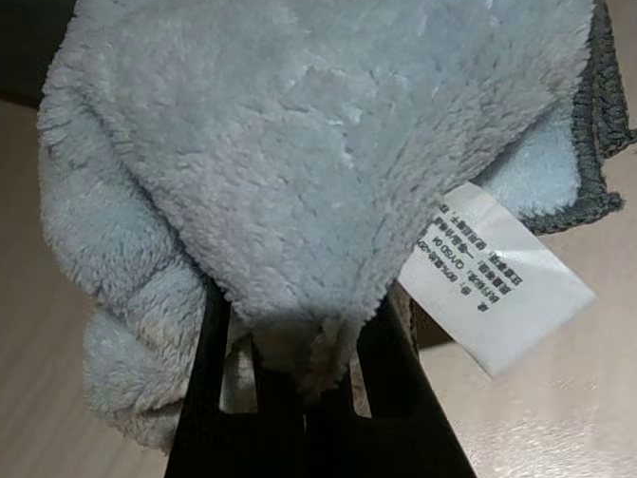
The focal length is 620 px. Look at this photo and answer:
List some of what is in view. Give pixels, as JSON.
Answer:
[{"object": "light blue cloth", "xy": [310, 104]}, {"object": "white label", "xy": [496, 278]}]

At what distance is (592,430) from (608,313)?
4.2 centimetres

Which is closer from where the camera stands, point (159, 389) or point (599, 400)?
point (159, 389)

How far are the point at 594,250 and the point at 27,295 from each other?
23.0cm

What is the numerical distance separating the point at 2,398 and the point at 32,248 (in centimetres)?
6.8

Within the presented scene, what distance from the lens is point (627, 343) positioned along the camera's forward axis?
22.3 centimetres

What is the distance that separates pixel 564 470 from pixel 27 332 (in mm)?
211

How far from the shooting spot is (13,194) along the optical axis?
0.283m

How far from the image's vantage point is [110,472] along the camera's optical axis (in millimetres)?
223

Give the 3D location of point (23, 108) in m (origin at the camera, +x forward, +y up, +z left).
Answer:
(0.304, 0.068, 0.153)

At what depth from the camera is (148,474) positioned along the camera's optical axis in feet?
0.723

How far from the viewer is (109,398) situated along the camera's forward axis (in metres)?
0.117

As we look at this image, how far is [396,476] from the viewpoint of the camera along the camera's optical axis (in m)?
0.076

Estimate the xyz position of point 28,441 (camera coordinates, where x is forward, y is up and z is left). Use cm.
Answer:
(23.1, -8.1, 11.6)

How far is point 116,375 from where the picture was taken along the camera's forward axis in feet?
0.376

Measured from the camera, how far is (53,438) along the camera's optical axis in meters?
0.231

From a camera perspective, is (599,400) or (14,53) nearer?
(599,400)
